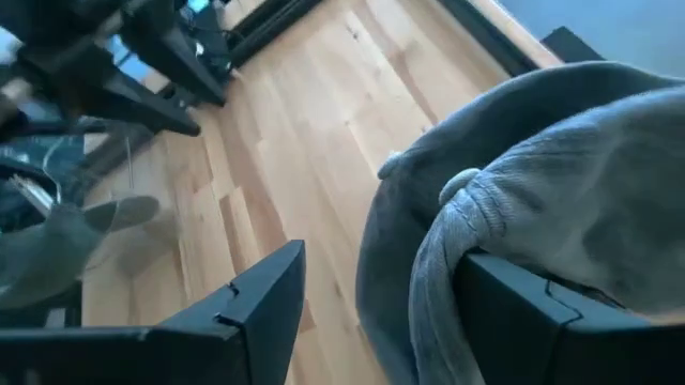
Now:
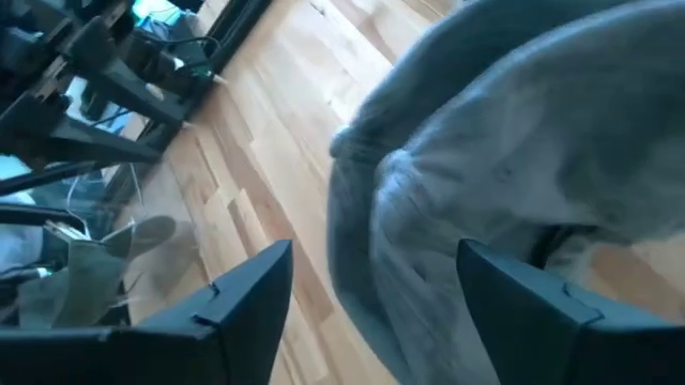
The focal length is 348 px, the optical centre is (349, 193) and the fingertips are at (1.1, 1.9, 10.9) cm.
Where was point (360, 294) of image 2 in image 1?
[378, 316]
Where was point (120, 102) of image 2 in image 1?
[163, 71]
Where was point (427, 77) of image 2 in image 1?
[490, 123]
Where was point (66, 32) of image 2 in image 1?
out of view
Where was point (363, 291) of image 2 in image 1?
[383, 313]
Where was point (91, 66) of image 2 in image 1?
[153, 30]
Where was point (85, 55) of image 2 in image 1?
[152, 17]
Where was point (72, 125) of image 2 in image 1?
[123, 81]
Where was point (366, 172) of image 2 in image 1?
[405, 201]
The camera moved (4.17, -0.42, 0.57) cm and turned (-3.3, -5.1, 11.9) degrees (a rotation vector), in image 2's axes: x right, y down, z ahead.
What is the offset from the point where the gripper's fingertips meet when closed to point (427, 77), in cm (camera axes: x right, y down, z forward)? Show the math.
Same point in image 1: (490, 123)
Lens distortion: small
Without the rotation = (490, 123) rotated by (3.3, 5.1, -11.9) degrees = (509, 66)
Shift in x = 509 - 427 = 82 px
Pixels from centre = 509 - 349 = 160 px
Depth = (focal length * move right - pixels from centre * move ahead) / shift = (348 * 4.17 - 160 * 0.57) / 82 = (1451.16 - 91.2) / 82 = 1359.96 / 82 = 16.6 cm
Right of the camera = (x - centre x) * depth / focal length = (427 - 349) * 16.6 / 348 = 3.7 cm
Down from the camera = (y - centre y) * depth / focal length = (77 - 193) * 16.6 / 348 = -5.5 cm
From the fingertips = (right, down, depth) - fingertips = (3.7, -5.5, 16.6) - (1.1, 1.9, 10.9) = (2.6, -7.4, 5.7) cm
Between the fingers? no
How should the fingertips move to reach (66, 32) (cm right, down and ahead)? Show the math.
Same point in image 1: out of view, so can't triangulate
Depth by eye ≈ 22.0 cm
Right of the camera ≈ -18.2 cm
Down from the camera ≈ -10.4 cm
From the fingertips = (right, down, depth) - fingertips = (-18.2, -10.4, 22.0) - (1.1, 1.9, 10.9) = (-19.3, -12.3, 11.1) cm
Between the fingers? no
